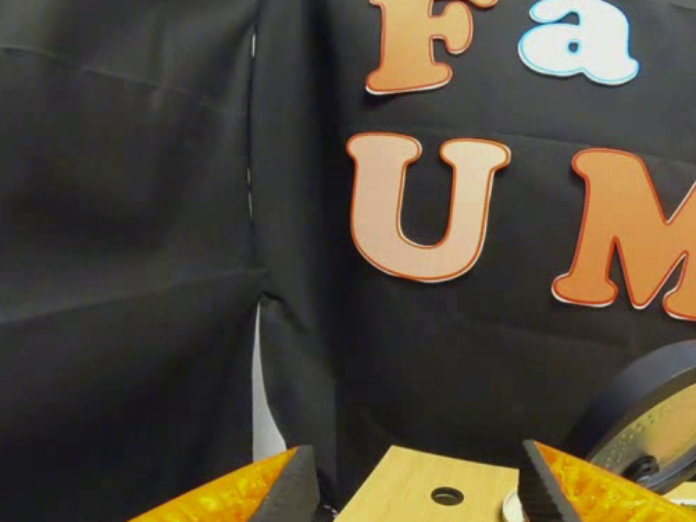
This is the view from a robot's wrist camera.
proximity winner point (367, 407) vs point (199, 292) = point (199, 292)
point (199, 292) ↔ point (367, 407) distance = 51 cm
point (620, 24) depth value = 66 cm
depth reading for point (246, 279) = 100 cm
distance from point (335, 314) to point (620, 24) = 99 cm
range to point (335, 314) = 105 cm
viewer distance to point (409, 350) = 92 cm
